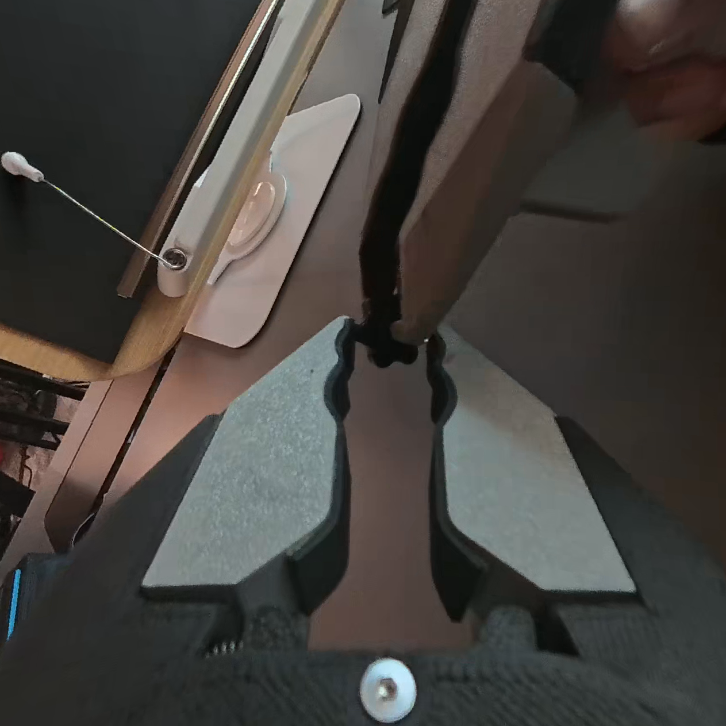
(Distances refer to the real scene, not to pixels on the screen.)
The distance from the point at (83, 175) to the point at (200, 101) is 0.07 m.
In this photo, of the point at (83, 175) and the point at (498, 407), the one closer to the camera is the point at (498, 407).
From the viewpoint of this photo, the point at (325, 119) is 0.40 m away.
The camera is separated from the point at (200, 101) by 0.27 m.
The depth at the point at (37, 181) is 0.25 m.
